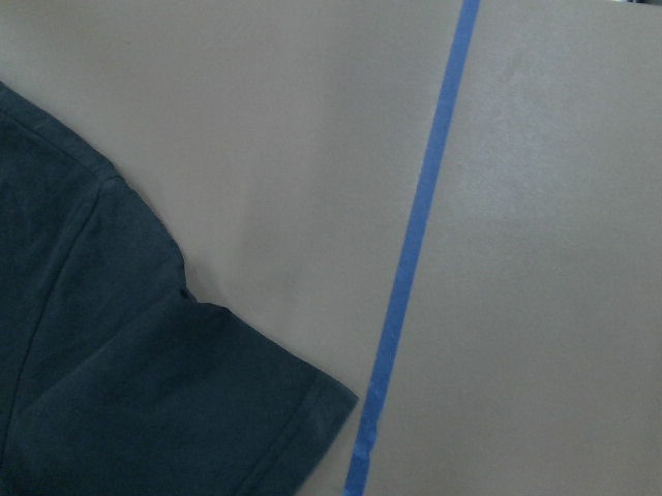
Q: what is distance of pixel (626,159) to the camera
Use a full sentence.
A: The distance between the camera and pixel (626,159) comes out to 0.261 m.
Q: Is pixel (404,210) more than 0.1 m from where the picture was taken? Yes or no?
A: Yes
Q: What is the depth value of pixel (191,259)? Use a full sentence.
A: The distance between the lens and pixel (191,259) is 0.282 m.
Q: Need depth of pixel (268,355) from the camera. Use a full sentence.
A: Looking through the camera, pixel (268,355) is about 0.259 m away.
